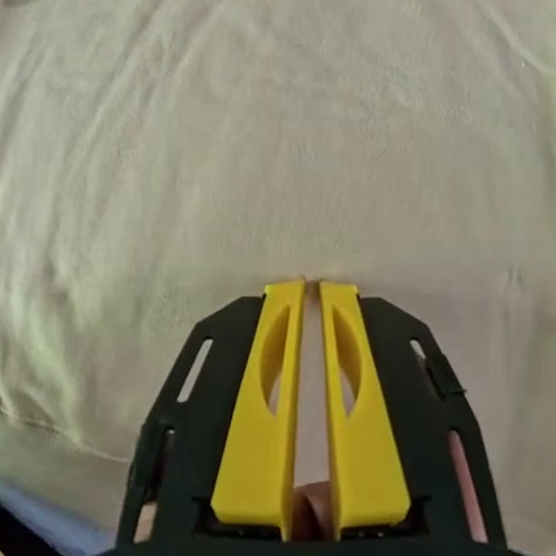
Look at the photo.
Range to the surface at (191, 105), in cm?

Roughly 19.2 centimetres

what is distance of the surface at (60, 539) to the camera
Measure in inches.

Roughly 8.1 inches

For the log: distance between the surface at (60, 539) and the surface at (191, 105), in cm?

Roughly 31.5 centimetres

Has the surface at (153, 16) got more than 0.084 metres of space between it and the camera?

Yep

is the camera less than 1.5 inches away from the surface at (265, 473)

Nope

